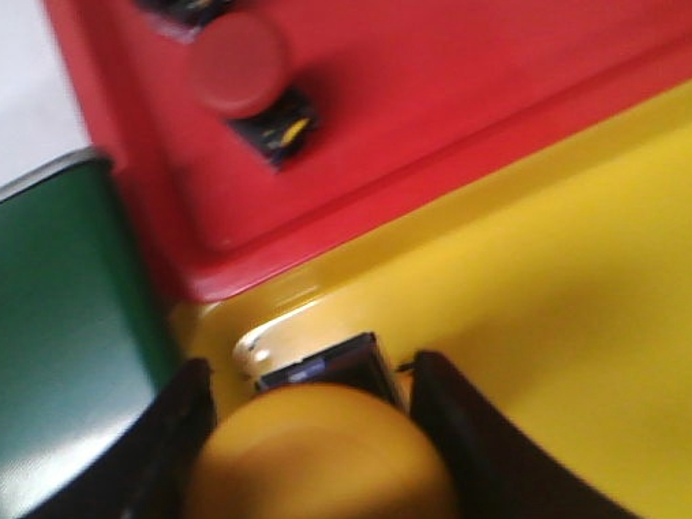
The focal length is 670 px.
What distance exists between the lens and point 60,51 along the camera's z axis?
285 millimetres

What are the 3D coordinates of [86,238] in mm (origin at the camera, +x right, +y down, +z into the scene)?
(-92, -7, 235)

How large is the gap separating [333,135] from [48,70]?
0.15m

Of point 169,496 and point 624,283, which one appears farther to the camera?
point 624,283

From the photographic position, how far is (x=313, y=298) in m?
0.29

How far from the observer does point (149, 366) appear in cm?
22.9

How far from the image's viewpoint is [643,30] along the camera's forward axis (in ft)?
0.98

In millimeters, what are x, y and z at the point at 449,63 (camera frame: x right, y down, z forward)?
(47, -88, 303)

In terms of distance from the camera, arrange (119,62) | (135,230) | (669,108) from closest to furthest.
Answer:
(135,230), (669,108), (119,62)

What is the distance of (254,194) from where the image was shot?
301 millimetres

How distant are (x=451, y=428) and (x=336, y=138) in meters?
0.23

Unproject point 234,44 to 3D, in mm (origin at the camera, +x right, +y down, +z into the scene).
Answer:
(-39, -76, 232)

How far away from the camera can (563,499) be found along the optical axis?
7.4 centimetres

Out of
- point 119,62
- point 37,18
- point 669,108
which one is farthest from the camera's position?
point 37,18

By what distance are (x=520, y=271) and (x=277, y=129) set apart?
120mm

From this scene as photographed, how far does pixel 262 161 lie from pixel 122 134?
61 mm

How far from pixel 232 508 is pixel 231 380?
203 millimetres

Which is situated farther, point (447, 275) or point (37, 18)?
point (37, 18)

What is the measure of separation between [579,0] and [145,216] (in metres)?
0.21

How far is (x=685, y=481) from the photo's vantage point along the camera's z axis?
0.28 metres

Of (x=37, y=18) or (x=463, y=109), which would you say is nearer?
(x=463, y=109)

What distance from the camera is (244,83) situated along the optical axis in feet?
0.75

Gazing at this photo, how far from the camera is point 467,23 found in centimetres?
30.5
